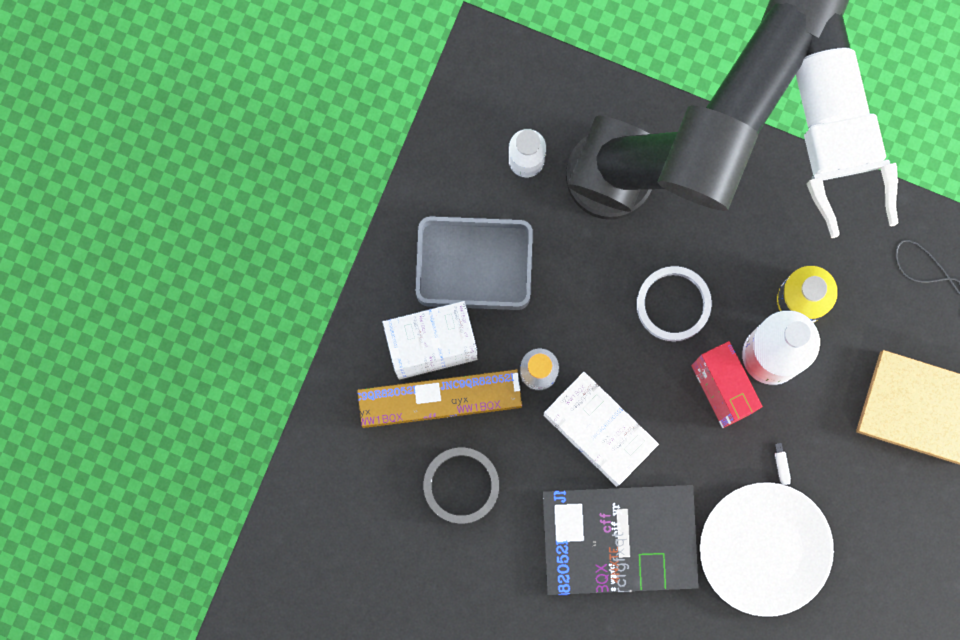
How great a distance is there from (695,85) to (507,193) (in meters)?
0.869

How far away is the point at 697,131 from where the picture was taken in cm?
311.9

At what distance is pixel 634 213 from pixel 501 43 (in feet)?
0.908

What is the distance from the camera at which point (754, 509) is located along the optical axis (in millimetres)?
3511

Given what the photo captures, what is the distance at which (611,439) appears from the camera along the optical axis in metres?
3.457

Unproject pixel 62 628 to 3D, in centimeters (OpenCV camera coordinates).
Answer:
(-63.9, 47.2, 427.2)

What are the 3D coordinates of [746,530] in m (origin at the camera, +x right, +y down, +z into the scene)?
(0.335, 0.265, 3.511)

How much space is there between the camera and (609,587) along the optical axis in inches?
137.41

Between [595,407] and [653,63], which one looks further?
[653,63]

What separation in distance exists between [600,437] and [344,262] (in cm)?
96.5

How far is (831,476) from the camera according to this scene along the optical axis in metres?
3.521

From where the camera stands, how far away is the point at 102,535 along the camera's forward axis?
4.285 m

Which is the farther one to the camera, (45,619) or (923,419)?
(45,619)

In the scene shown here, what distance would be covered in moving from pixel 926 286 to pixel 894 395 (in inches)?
5.95

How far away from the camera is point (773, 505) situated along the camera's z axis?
3.509 m

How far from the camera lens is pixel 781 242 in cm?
354.9

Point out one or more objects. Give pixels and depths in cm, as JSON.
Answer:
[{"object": "plate", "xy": [766, 549], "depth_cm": 350.9}]
